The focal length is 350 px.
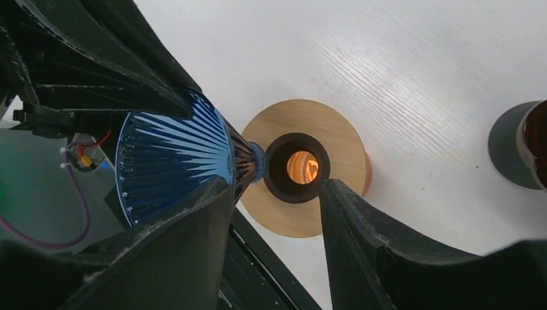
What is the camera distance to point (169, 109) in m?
0.20

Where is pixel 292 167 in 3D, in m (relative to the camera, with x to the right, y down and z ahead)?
(0.018, 0.012, 0.324)

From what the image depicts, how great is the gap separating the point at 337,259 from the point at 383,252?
0.145ft

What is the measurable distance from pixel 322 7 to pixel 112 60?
352 mm

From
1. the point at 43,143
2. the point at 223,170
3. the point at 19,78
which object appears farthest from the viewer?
the point at 43,143

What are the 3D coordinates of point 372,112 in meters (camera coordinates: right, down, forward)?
(0.120, -0.051, 0.417)

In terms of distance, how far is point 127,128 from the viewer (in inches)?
8.42

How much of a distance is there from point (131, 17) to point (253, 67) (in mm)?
321

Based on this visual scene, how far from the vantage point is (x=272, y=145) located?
1.018 ft

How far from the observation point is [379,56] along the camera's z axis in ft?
1.37

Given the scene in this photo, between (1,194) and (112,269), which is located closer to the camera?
(112,269)

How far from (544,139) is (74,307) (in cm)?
29.1

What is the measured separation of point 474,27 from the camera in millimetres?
378

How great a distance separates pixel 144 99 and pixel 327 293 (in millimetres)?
340

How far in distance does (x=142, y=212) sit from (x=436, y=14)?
380 mm

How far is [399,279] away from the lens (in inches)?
2.18

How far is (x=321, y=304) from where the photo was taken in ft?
1.42

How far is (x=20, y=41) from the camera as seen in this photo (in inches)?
5.51

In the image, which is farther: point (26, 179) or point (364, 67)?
point (26, 179)

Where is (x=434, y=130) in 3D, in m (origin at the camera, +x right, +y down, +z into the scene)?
(0.183, -0.028, 0.391)

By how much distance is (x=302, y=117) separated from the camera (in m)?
0.30

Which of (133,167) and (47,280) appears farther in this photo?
(133,167)

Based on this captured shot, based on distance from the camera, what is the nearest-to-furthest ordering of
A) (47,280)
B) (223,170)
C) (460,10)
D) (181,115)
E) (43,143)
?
(47,280) → (181,115) → (223,170) → (460,10) → (43,143)
